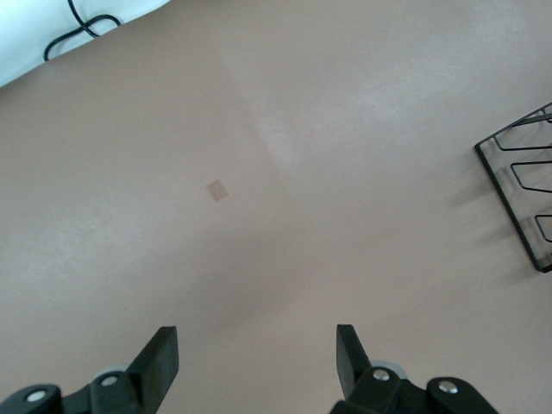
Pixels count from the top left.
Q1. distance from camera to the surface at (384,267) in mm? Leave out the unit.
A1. 528

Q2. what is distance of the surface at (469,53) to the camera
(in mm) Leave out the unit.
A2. 485

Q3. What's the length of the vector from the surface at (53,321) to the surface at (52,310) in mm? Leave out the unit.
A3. 18

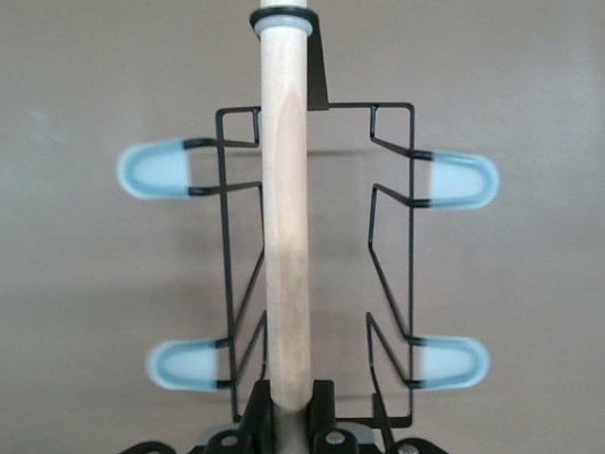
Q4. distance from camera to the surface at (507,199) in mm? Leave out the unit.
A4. 406

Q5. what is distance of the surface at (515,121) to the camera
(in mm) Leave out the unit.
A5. 405

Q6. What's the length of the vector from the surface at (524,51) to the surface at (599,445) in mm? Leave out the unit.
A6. 390

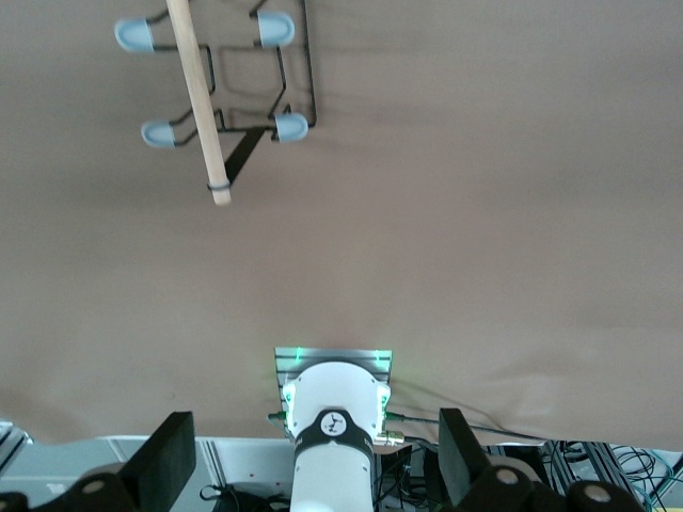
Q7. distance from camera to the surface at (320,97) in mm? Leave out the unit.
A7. 457

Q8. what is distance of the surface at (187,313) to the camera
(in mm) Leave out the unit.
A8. 641

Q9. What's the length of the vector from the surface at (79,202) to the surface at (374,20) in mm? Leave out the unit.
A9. 426

